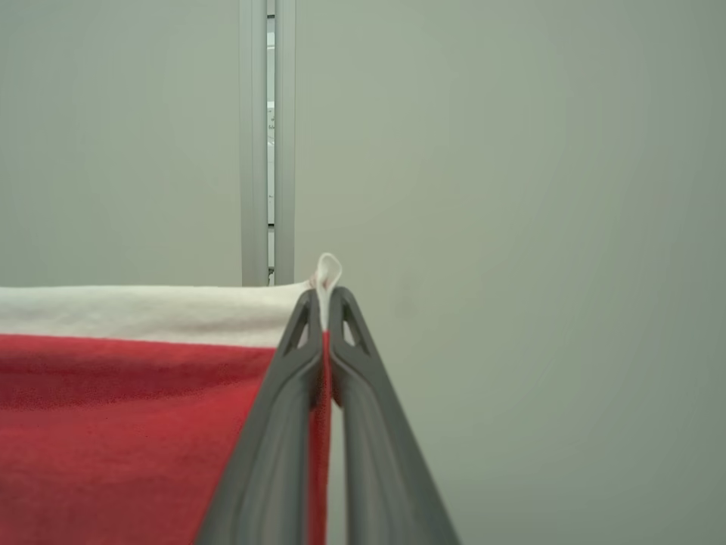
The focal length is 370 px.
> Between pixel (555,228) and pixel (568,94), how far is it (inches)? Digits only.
7.1
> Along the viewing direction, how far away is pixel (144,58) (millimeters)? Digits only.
523
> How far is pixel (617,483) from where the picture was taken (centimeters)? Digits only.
55.0
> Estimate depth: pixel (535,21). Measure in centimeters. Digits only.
52.3
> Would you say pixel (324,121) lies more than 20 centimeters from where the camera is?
Yes.
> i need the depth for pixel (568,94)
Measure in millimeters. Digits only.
527
